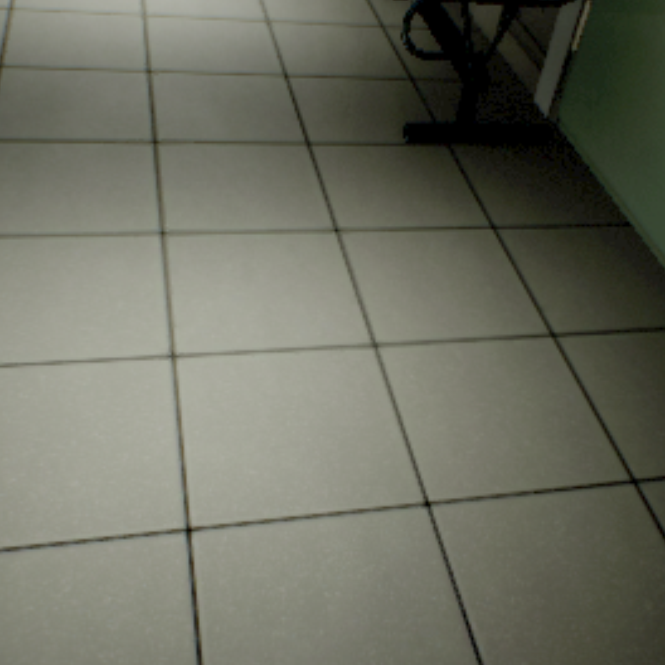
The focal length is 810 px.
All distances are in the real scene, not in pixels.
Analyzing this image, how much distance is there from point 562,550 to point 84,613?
950mm

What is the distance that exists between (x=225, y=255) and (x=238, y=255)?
0.03m

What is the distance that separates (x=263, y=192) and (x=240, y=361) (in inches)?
29.6

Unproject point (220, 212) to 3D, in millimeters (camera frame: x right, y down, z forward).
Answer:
(-324, -342, 2423)

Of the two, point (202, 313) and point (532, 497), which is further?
point (202, 313)

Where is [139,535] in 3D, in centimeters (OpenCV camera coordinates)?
(-37, 40, 157)

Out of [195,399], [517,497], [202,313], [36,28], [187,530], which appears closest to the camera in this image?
[187,530]

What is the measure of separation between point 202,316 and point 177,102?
1.13m

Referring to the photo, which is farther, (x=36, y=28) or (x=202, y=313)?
(x=36, y=28)

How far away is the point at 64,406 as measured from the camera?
1.80 metres

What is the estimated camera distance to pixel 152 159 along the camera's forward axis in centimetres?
260

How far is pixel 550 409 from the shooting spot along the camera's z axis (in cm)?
195

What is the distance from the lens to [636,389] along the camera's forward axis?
203 centimetres

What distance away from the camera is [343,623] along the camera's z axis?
4.82ft

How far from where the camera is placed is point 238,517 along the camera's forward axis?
1626 mm

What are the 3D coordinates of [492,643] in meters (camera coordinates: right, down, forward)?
(0.30, 0.59, 1.47)

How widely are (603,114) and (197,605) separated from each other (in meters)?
2.13

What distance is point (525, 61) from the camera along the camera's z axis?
131 inches

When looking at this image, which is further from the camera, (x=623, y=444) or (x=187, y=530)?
(x=623, y=444)

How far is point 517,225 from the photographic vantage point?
8.36 ft

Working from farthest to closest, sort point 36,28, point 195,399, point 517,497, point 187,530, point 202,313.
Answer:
point 36,28, point 202,313, point 195,399, point 517,497, point 187,530

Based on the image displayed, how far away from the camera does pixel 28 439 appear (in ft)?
5.66

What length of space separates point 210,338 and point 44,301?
1.40ft
